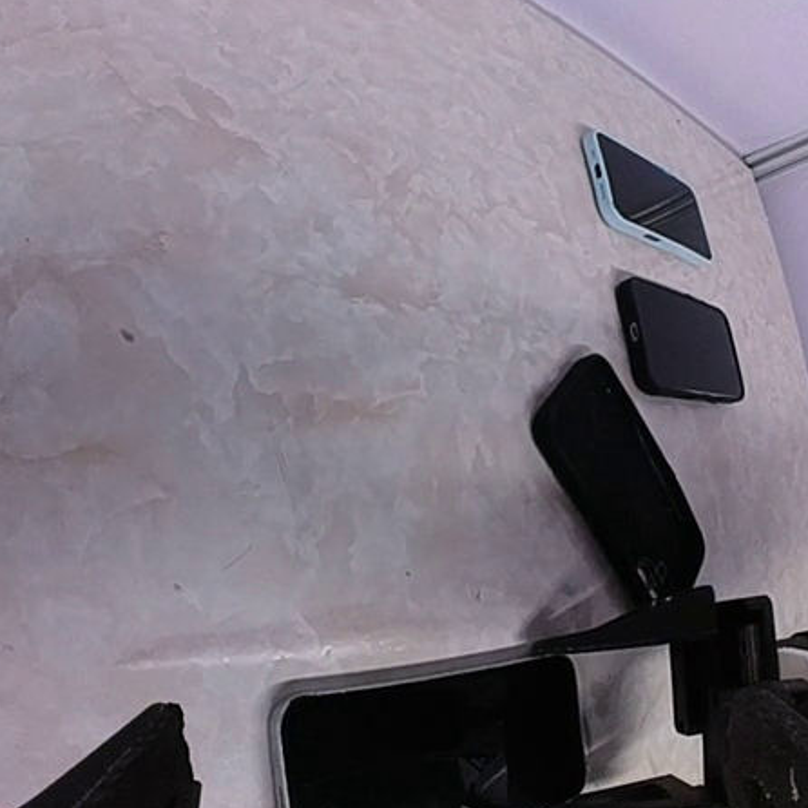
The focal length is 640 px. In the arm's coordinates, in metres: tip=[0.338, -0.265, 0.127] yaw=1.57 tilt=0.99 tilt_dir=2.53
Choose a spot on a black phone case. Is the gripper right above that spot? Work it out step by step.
Black phone case: pixel (616, 468)
Where the gripper would land: (206, 677)
Error right in the image ≈ 0.213 m
Error up in the image ≈ 0.096 m
Image right, in the arm's axes = (cos(yaw), sin(yaw)) = (cos(1.57), sin(1.57)) = (0.001, 1.000)
Image up, in the arm's axes = (-sin(yaw), cos(yaw)) = (-1.000, 0.001)
Move = error right × image right + error up × image up = 0.213 × (0.001, 1.000) + 0.096 × (-1.000, 0.001) = (-0.096, 0.213) m
Target = tip + move = (0.338, -0.265) + (-0.096, 0.213) = (0.242, -0.052) m
Distance to move = √((-0.096)² + 0.213²) = 0.234 m
Lined up (within 0.02 m)? 0.234 ≥ 0.02, so no
